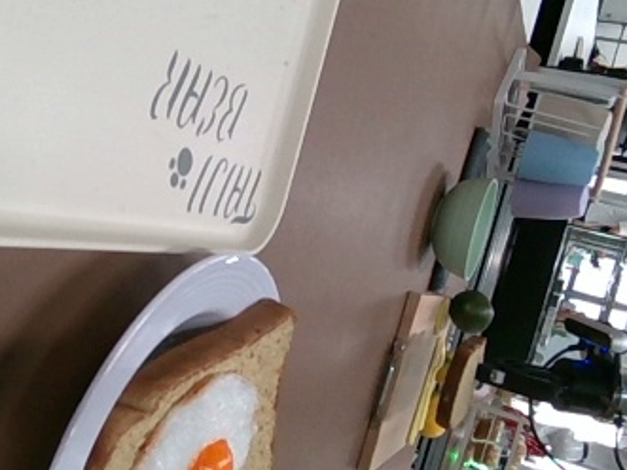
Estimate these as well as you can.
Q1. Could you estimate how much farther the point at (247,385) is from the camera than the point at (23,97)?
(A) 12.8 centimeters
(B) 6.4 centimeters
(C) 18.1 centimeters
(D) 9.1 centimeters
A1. A

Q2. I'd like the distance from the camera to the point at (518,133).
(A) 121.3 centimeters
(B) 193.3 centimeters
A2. A

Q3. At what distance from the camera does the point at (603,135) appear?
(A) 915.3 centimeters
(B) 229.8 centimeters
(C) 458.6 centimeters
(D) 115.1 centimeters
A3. D

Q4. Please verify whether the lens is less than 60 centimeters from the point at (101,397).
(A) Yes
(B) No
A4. A

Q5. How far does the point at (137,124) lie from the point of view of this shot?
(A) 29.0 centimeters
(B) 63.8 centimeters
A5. A

